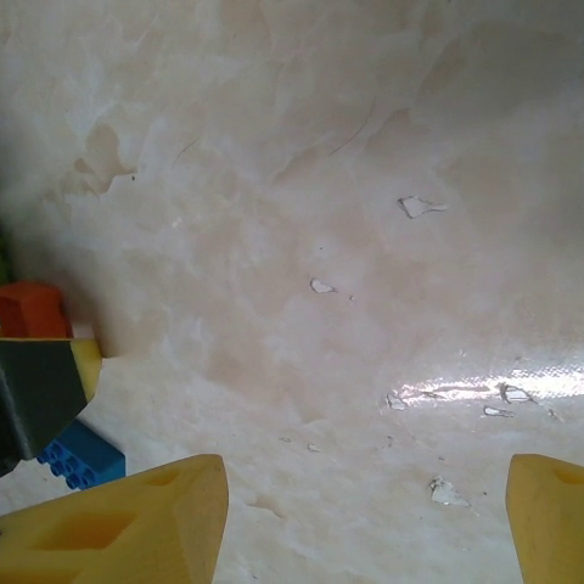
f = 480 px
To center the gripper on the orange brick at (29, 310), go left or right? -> Left!
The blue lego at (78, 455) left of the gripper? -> yes
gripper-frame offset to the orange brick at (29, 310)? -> 19.2 cm to the left, then 5.3 cm down, then 17.4 cm forward
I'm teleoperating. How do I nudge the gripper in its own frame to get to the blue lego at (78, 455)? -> 18.2 cm to the left, then 15.1 cm down, then 16.1 cm forward
